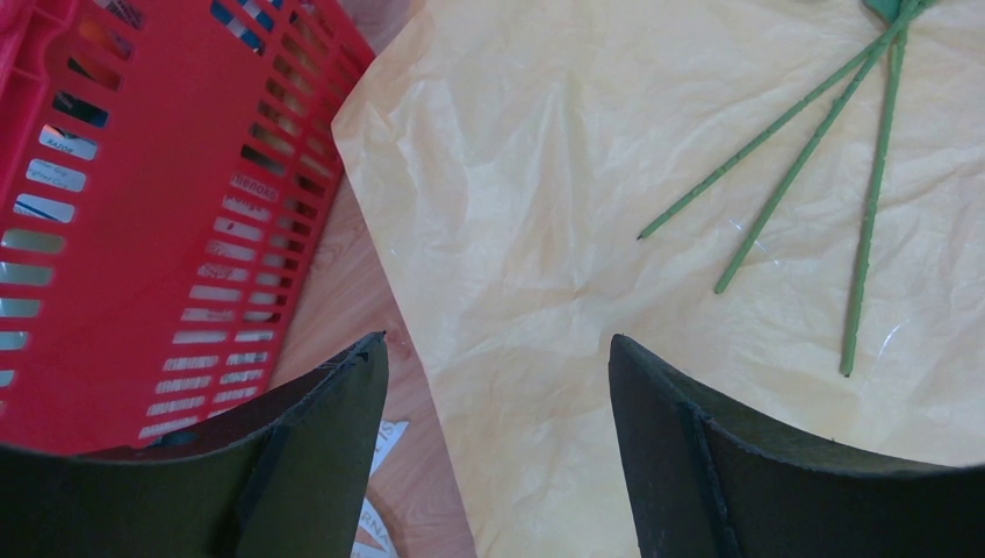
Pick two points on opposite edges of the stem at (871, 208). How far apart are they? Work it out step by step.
Real span ≈ 20.2 cm
Edge pixels: (844, 374), (900, 31)
Apparent span = √((900 − 844)² + (374 − 31)²) = 348 px
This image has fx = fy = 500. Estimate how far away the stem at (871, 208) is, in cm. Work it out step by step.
Distance from the camera = focal length × real span ÷ apparent span = 500 × 20.2 ÷ 348 = 29.0 cm
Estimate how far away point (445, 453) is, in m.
0.350
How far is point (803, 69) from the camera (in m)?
0.304
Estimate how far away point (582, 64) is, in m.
0.345
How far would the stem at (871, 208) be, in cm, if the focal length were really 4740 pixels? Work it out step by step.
Distance from the camera = focal length × real span ÷ apparent span = 4740 × 20.2 ÷ 348 = 275.1 cm
